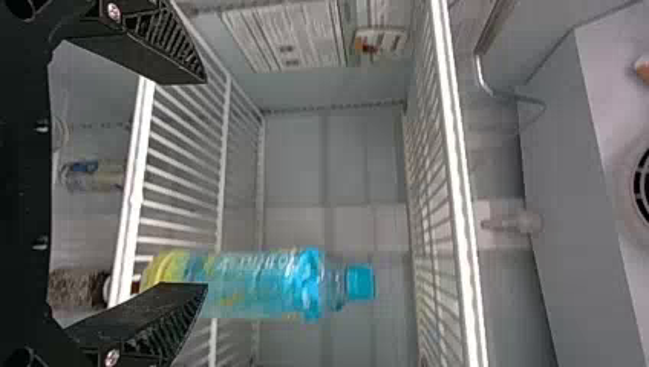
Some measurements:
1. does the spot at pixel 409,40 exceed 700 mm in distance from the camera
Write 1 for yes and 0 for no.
0
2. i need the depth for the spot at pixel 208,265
296 mm
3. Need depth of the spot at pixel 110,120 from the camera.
677 mm
